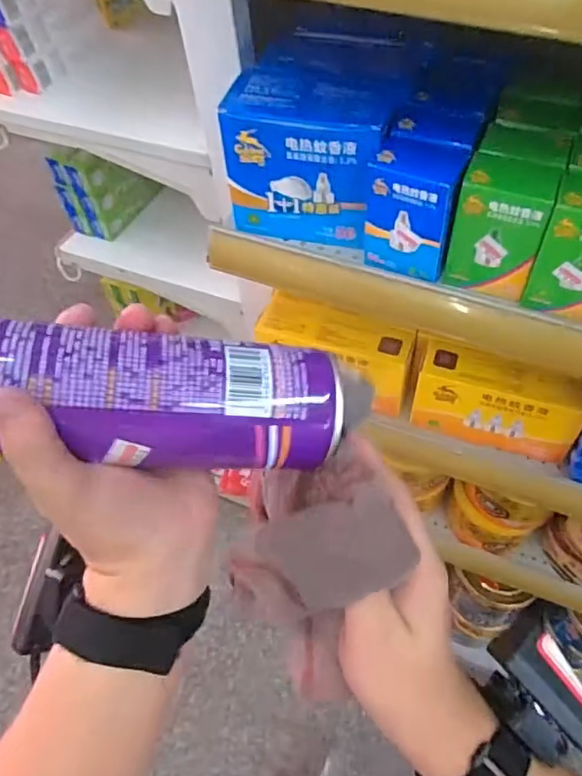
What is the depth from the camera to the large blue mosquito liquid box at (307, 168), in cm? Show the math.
Opposite edges: (309, 70), (309, 244)
Actual size across the view ≈ 15.3 cm
Size in pixels = 244 - 70 = 174 px
Focal length ≈ 580 px
Depth = focal length × actual size / size in pixels = 580 × 15.3 / 174 = 51.0 cm
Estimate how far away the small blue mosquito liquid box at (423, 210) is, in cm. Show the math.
Opposite edges: (424, 142), (391, 272)
Actual size across the view ≈ 11.0 cm
Size in pixels = √((424 - 391)² + (272 - 142)²) = 134 px
Depth = focal length × actual size / size in pixels = 580 × 11.0 / 134 = 47.6 cm
